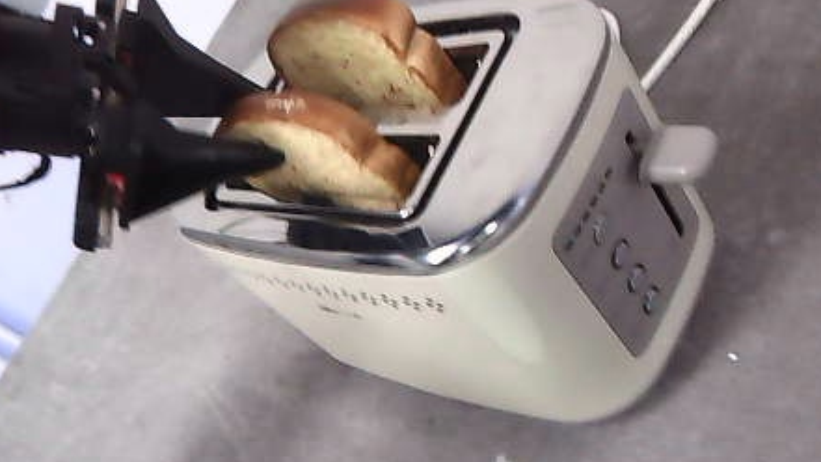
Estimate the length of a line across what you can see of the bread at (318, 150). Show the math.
Actual span ≈ 4.7 cm
Endpoints: (313, 197), (324, 97)
Span in the image = √((324 − 313)² + (197 − 97)²) = 101 px
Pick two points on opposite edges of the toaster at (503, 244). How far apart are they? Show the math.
Actual span ≈ 18.6 cm
Endpoints: (393, 123), (639, 395)
Span in the image = √((639 − 393)² + (395 − 123)²) = 367 px
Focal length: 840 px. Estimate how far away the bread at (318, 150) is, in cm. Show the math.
Distance from the camera = focal length × actual span ÷ span in the image = 840 × 4.7 ÷ 101 = 39.1 cm
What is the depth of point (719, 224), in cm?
47.9
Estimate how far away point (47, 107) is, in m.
0.35
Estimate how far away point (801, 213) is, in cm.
45.2
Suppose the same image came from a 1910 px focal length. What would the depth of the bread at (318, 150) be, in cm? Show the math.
Distance from the camera = focal length × actual span ÷ span in the image = 1910 × 4.7 ÷ 101 = 88.9 cm
